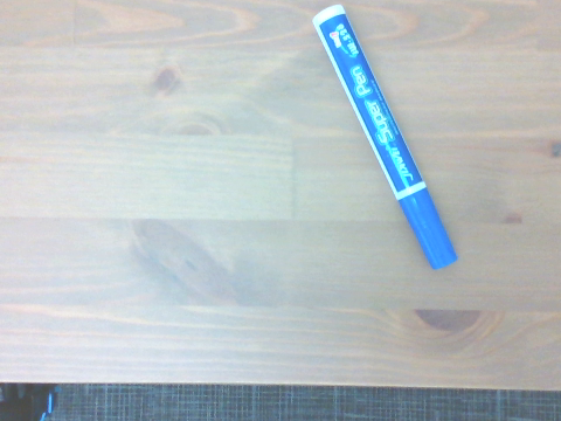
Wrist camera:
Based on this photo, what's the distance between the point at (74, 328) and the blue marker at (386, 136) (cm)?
19.0 cm
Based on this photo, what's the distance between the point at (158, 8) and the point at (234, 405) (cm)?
77.9 cm
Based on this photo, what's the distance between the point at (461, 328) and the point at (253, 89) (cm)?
16.6 cm
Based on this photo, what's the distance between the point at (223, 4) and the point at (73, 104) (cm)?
9.6 cm
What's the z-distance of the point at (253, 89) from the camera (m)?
0.376 m
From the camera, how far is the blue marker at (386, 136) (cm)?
36.1 cm
